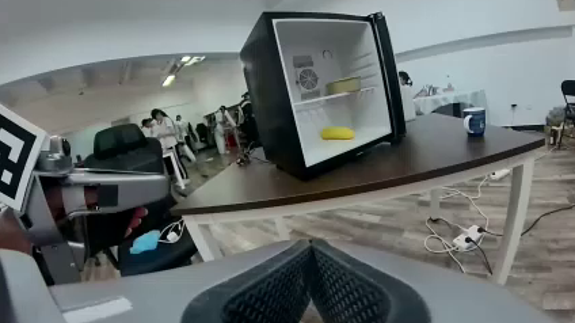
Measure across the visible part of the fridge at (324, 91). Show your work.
True span ≈ 48.3 cm
Opposite edges: (306, 12), (342, 162)
Span in the image = √((342 - 306)² + (162 - 12)²) = 154 px
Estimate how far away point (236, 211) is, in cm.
55.5
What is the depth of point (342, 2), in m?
3.52
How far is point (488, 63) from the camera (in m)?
2.43
